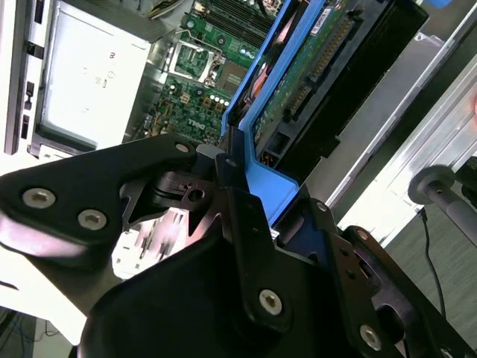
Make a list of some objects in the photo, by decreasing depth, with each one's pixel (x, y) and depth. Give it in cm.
gray metal rod: [457, 210], 46.9 cm
green circuit board: [194, 111], 43.1 cm
green circuit board: [235, 50], 39.0 cm
green circuit board: [273, 112], 14.1 cm

